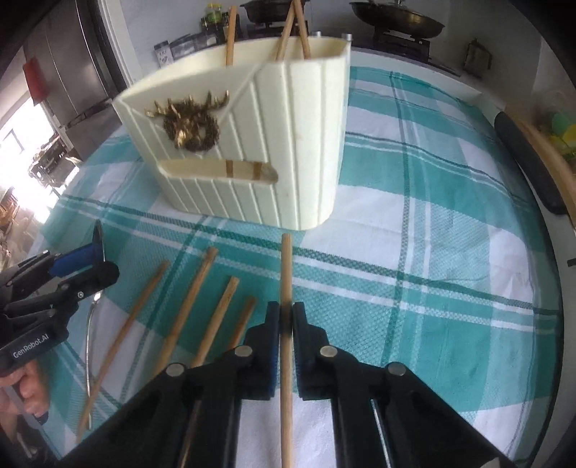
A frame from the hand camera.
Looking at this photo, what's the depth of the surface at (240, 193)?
14.8cm.

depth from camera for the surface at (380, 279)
14.7cm.

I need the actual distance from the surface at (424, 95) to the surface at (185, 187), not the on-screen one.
48.5cm.

